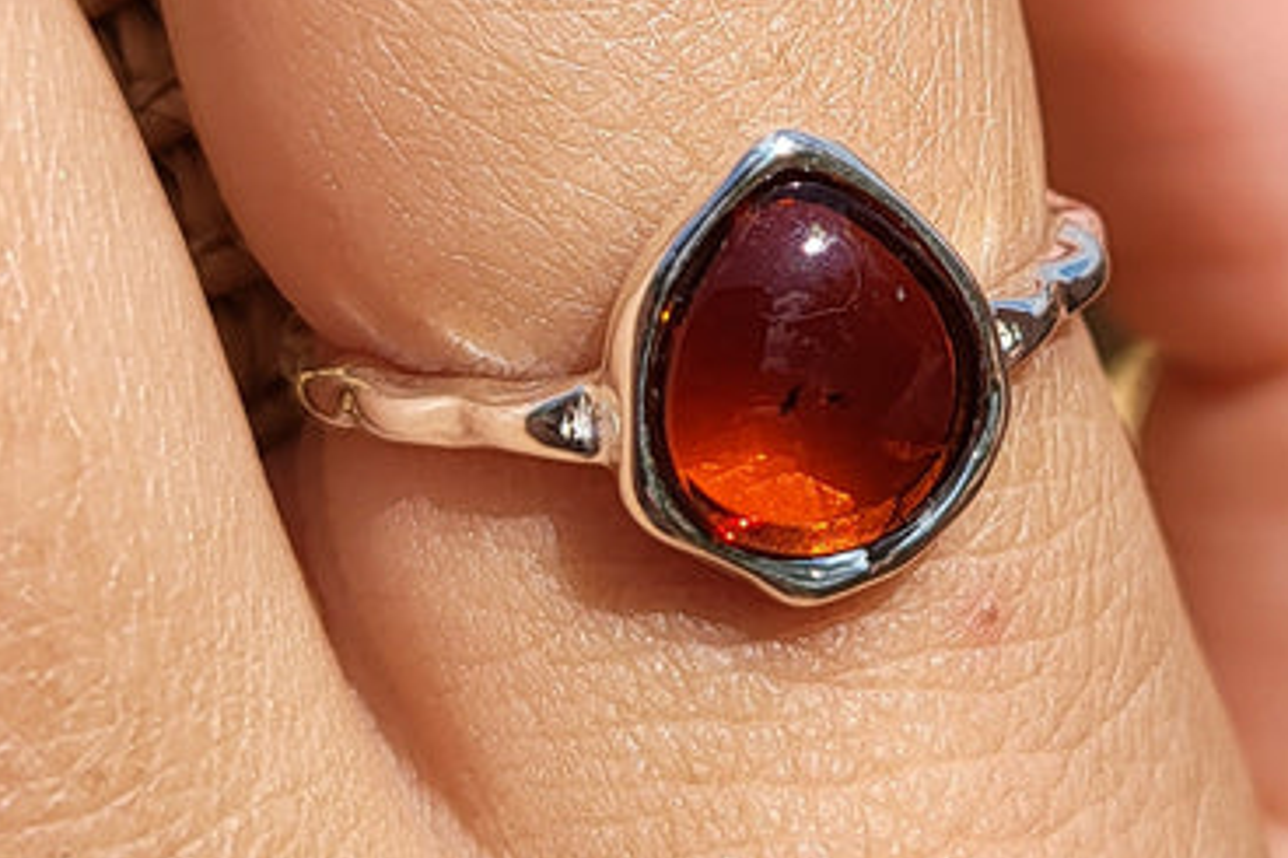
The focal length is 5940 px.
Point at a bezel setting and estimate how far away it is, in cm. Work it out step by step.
Location: (659, 341)
Endpoints: (761, 593), (841, 148)
Apparent size = √((841 − 761)² + (593 − 148)²) = 452 px
Physical size ≈ 1.1 cm
Distance = focal length × physical size ÷ apparent size = 5940 × 1.1 ÷ 452 = 14.5 cm
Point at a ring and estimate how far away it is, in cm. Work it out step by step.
Location: (768, 369)
Endpoints: (323, 421), (1100, 288)
Apparent size = √((1100 − 323)² + (421 − 288)²) = 788 px
Physical size ≈ 1.9 cm
Distance = focal length × physical size ÷ apparent size = 5940 × 1.9 ÷ 788 = 14.3 cm
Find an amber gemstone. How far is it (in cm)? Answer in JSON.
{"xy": [813, 379], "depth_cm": 14.5}
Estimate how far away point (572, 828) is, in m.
0.149
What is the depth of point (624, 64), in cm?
14.4
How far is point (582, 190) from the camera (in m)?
0.145
